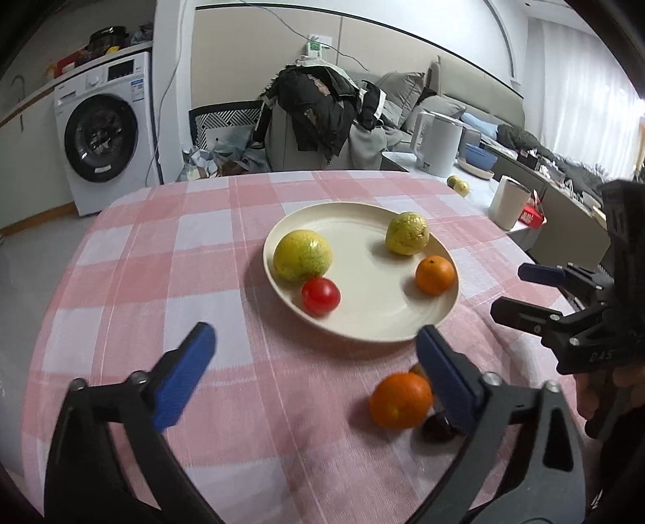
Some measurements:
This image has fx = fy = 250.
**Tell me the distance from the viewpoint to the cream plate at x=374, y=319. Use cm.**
About 21.0 cm.

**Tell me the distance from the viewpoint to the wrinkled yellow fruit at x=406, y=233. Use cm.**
About 25.4 cm.

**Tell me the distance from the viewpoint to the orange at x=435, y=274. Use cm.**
About 22.0 cm.

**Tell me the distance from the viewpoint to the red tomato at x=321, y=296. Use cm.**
About 19.2 cm.

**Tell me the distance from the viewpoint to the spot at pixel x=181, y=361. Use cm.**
About 7.9 cm.

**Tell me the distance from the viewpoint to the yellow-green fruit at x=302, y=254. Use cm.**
About 20.1 cm.

